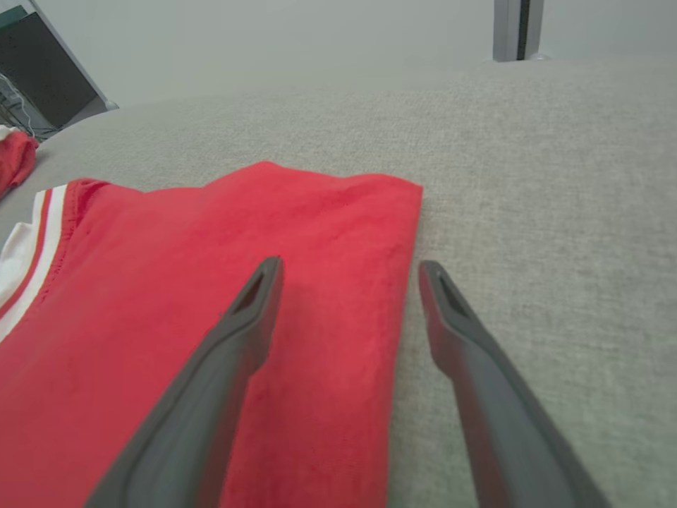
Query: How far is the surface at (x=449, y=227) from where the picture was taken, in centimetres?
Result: 14.8 cm.
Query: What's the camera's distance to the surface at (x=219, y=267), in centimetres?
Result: 12.9 cm.
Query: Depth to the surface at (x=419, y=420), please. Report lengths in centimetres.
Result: 10.3 cm.
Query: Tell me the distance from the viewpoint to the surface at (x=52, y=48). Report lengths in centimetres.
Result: 154.1 cm.
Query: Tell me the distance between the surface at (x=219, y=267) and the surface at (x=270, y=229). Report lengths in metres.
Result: 0.023 m.
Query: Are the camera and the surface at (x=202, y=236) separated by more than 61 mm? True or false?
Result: True.
